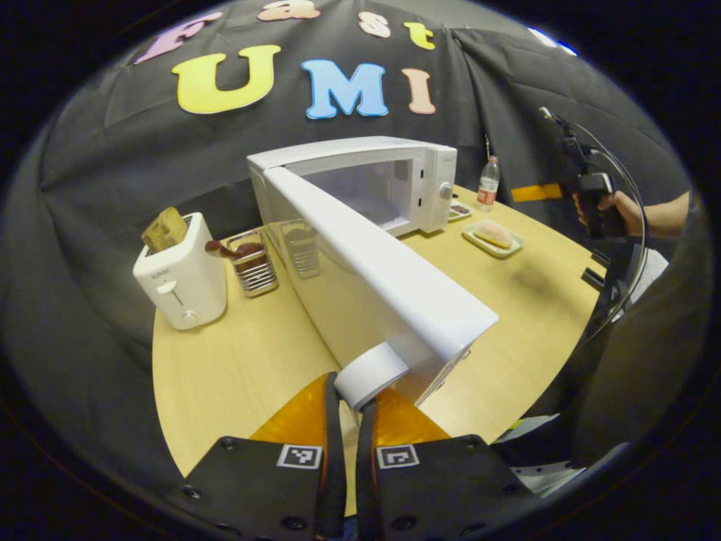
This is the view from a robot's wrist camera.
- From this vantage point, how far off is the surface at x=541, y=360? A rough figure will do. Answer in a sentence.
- The surface at x=541, y=360 has a depth from the camera of 31 cm.
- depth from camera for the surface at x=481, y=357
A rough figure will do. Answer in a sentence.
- The camera sees the surface at x=481, y=357 at a depth of 34 cm.
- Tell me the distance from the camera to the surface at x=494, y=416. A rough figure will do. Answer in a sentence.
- The distance from the camera to the surface at x=494, y=416 comes out to 25 cm.
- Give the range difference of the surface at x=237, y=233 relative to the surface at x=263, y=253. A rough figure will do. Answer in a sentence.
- How much farther the surface at x=237, y=233 is than the surface at x=263, y=253 from the camera: 24 cm.
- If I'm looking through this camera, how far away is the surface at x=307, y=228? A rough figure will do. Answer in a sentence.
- The distance between the lens and the surface at x=307, y=228 is 20 cm.
